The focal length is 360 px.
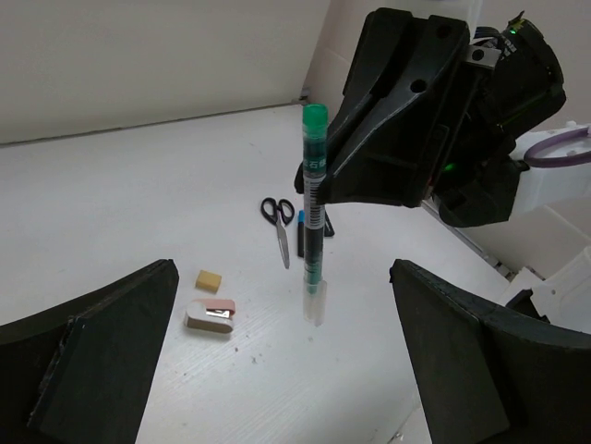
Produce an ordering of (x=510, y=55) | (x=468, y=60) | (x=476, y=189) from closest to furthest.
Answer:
(x=468, y=60), (x=510, y=55), (x=476, y=189)

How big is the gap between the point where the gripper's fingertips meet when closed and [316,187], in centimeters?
3.6

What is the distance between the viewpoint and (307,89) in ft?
3.436

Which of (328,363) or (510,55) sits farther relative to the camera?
(328,363)

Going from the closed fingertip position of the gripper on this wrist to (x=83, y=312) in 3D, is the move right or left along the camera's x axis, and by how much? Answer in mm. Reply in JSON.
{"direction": "left", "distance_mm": 48}

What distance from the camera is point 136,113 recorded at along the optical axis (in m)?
0.719

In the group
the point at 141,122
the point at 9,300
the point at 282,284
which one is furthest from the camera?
the point at 141,122

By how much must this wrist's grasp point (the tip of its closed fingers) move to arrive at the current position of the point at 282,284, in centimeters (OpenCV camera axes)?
(-1.9, 7.3, 41.6)

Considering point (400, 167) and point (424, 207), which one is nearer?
point (400, 167)

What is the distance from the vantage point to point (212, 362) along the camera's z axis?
1.478 feet

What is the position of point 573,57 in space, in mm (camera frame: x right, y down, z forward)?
(468, -287, 608)

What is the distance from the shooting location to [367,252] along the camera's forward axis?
67.8 centimetres

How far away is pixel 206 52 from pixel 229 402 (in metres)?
0.647

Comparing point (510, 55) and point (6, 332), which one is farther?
point (510, 55)

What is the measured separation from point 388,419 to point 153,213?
0.459 m

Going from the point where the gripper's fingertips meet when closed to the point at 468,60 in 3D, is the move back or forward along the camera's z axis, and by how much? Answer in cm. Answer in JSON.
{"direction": "forward", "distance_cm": 4.5}

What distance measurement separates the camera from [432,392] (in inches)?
4.23

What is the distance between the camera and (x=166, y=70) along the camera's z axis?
0.698 metres

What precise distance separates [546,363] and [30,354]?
3.66 inches

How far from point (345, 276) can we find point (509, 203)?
344 mm

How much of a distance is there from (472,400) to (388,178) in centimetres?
13.9

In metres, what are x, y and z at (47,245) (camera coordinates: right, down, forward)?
(-0.339, 0.025, 0.484)

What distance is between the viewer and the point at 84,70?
23.65 inches

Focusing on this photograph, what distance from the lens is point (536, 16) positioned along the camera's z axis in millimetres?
621

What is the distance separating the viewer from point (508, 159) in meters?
0.285

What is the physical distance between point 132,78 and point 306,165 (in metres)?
0.653

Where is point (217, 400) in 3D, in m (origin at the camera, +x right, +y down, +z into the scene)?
(-0.095, 0.203, 0.421)
